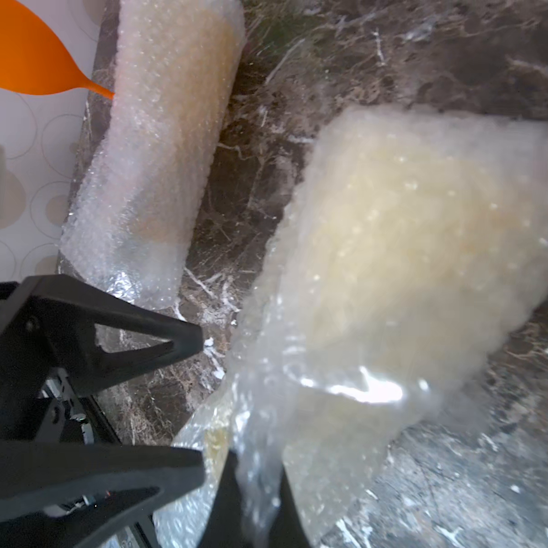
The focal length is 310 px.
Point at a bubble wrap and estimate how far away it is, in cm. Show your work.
Position in the image: (128, 229)
Edges: (107, 132), (212, 158)
Apparent size = sqrt((212 - 107)^2 + (158 - 132)^2) = 108 px
Real size: about 8.7 cm
Depth = focal length * real size / apparent size = 310 * 8.7 / 108 = 25.0 cm
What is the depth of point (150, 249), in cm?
25.2
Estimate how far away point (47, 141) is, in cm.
52.5
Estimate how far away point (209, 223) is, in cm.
29.3
